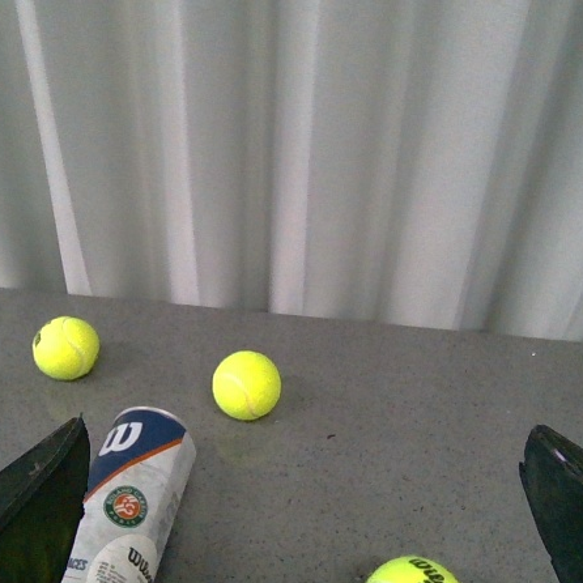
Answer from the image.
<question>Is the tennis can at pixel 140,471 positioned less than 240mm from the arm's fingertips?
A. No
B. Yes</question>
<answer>A</answer>
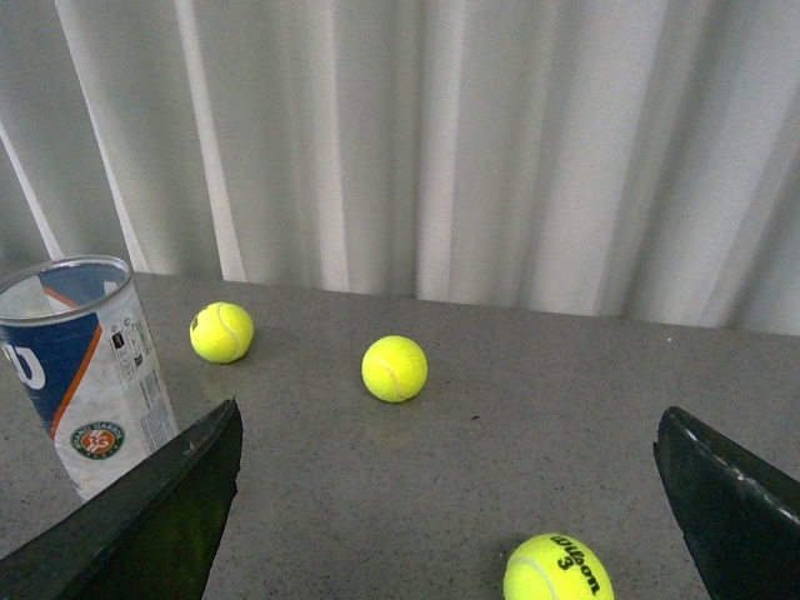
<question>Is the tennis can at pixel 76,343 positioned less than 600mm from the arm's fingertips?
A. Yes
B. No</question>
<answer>A</answer>
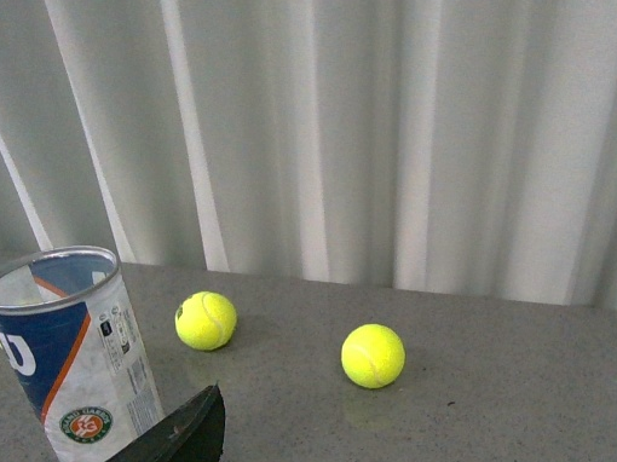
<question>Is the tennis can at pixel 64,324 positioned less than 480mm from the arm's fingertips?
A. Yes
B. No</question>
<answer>A</answer>
